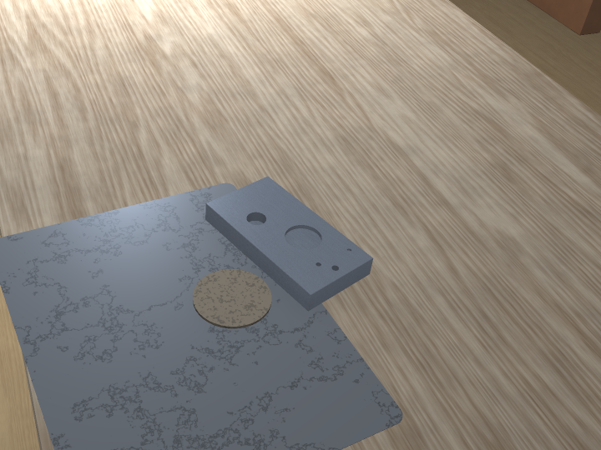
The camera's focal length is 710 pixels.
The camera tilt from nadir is 50°.
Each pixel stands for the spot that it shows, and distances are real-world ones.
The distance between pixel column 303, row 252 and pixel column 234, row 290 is 4.1in.
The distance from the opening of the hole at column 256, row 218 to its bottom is 0.6in.
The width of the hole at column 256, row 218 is 1.1in.
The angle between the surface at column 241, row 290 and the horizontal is 0°.
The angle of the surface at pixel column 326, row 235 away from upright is 89°.
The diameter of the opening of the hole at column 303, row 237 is 2.0in.
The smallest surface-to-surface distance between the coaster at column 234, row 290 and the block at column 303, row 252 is 0.5in.
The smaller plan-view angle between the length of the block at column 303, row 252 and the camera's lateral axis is 48°.
